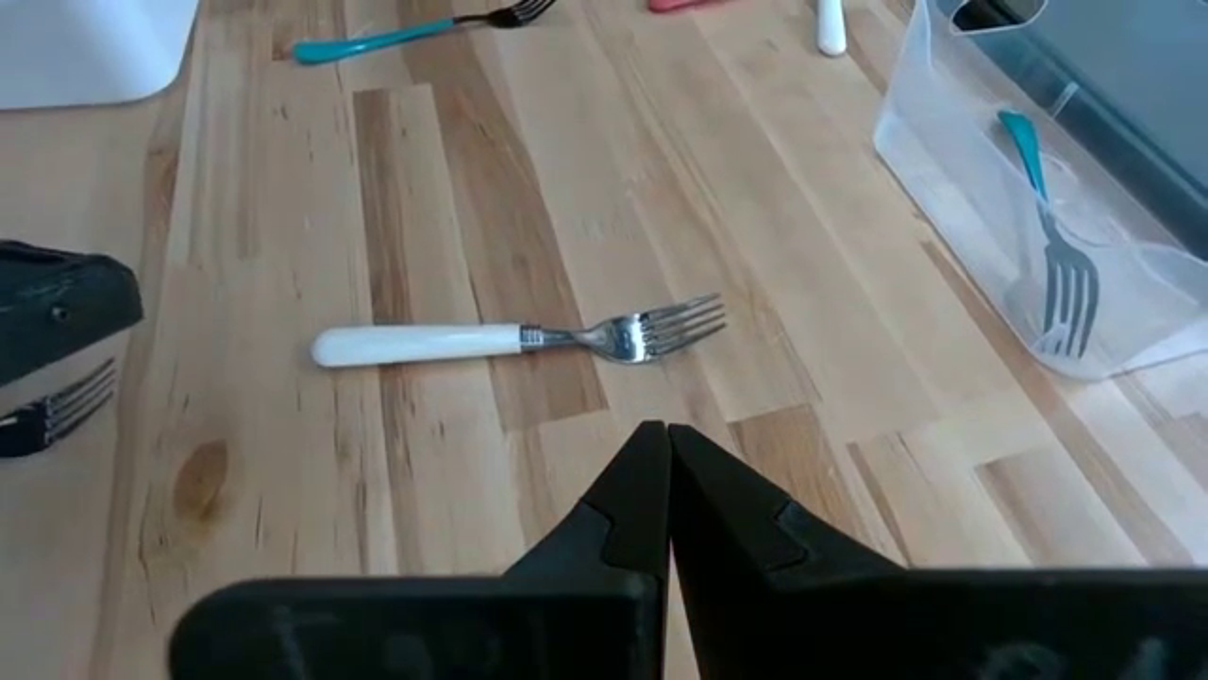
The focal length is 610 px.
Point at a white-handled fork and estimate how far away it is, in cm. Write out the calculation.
Pixel: (635, 339)
Endpoints: (316, 361), (724, 324)
Size in pixels = sqrt((724 - 316)^2 + (361 - 324)^2) = 410 px
True size ≈ 17.3 cm
Distance = focal length * true size / size in pixels = 610 * 17.3 / 410 = 25.7 cm
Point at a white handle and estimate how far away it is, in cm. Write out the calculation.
Pixel: (370, 346)
Endpoints: (312, 349), (519, 337)
Size in pixels = sqrt((519 - 312)^2 + (349 - 337)^2) = 207 px
True size ≈ 8.4 cm
Distance = focal length * true size / size in pixels = 610 * 8.4 / 207 = 24.8 cm
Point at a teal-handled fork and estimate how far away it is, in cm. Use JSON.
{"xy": [329, 53], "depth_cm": 36.3}
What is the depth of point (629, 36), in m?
0.40
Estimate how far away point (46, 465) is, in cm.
22.2
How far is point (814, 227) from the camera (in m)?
0.31
